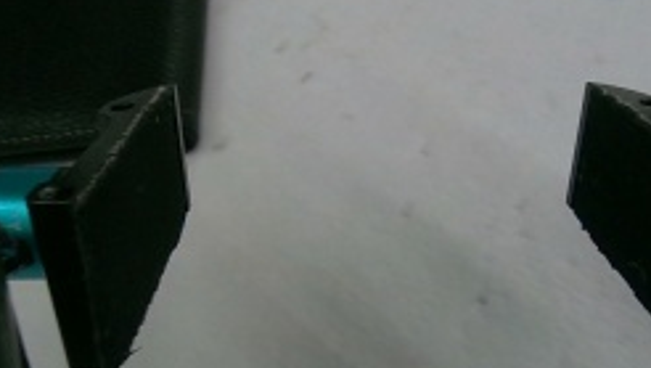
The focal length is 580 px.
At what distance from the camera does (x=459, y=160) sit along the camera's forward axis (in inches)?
5.94

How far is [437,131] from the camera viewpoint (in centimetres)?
15.6

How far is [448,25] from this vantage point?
17.5 cm

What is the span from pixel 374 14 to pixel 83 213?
0.132 m

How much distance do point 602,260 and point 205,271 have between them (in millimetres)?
94

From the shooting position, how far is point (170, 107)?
3.94 inches

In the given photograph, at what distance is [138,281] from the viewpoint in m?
0.086

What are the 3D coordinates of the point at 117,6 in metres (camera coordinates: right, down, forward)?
(-0.063, -0.053, 0.171)

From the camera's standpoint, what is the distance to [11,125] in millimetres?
156

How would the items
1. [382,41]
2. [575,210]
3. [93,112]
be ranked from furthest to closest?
[382,41], [93,112], [575,210]

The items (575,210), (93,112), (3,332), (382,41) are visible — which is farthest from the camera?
(382,41)

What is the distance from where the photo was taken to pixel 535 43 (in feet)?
0.553

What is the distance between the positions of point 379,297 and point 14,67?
123 millimetres

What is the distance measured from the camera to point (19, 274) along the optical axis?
0.078 m

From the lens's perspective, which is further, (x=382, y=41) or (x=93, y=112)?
(x=382, y=41)

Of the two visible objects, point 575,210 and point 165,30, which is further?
point 165,30

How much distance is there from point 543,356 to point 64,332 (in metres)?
0.096

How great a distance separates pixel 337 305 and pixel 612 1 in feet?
0.419

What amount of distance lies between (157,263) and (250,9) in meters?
0.117

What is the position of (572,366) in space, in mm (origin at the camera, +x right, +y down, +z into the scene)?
(53, 39, 123)

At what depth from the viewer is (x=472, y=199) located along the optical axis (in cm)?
14.5

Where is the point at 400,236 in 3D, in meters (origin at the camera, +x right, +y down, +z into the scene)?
(0.018, 0.013, 0.142)

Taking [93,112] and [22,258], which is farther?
[93,112]
